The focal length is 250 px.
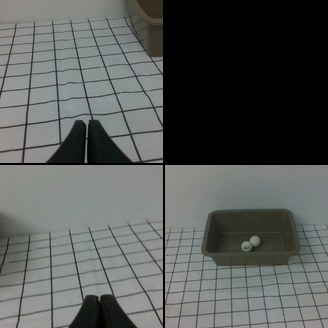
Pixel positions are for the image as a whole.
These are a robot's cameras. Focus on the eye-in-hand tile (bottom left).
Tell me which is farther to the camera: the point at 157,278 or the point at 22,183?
the point at 22,183

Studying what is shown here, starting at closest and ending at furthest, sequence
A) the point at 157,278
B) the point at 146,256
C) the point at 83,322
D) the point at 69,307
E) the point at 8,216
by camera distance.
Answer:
1. the point at 83,322
2. the point at 69,307
3. the point at 157,278
4. the point at 146,256
5. the point at 8,216

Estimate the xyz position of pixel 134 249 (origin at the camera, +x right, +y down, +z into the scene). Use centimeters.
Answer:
(11.0, 0.7, 50.1)

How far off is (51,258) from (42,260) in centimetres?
2.0

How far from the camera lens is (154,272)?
16.79 inches

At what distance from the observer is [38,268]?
1.575ft

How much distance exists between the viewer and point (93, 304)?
0.103m

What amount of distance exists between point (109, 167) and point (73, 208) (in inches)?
4.96

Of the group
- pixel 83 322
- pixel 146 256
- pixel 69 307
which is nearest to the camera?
pixel 83 322

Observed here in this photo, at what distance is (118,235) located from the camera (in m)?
0.566

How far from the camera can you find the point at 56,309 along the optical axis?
376 millimetres

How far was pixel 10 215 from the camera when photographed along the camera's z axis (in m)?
0.589

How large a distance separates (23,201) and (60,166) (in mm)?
117

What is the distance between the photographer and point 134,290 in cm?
39.2

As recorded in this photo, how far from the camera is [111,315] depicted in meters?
0.093

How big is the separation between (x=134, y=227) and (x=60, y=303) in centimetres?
29.6

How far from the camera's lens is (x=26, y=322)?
357mm

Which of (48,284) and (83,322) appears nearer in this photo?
(83,322)

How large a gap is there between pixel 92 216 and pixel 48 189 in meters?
0.122

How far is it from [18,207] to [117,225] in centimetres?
24.3

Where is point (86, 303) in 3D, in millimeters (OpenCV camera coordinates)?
(2, 24, 104)

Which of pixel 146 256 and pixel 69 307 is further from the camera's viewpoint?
pixel 146 256

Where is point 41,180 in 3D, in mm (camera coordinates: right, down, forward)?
(-89, -146, 553)
